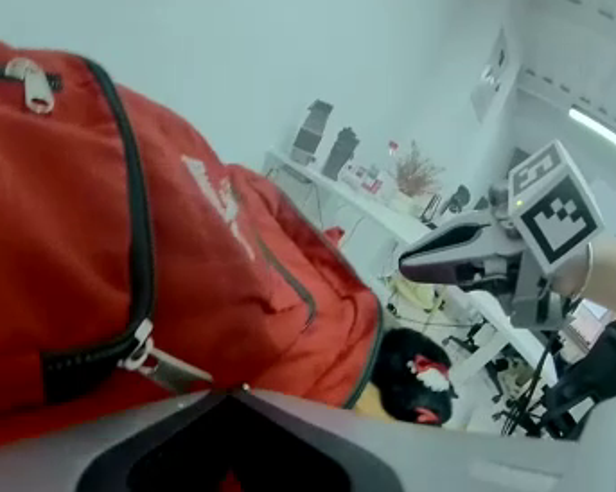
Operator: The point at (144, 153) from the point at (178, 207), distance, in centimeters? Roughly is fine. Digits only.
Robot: 4
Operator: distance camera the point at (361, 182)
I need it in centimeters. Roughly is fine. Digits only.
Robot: 103
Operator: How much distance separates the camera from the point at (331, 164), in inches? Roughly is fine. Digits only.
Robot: 42
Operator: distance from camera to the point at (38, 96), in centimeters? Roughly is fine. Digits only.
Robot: 8
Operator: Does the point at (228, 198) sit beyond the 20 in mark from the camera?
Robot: no
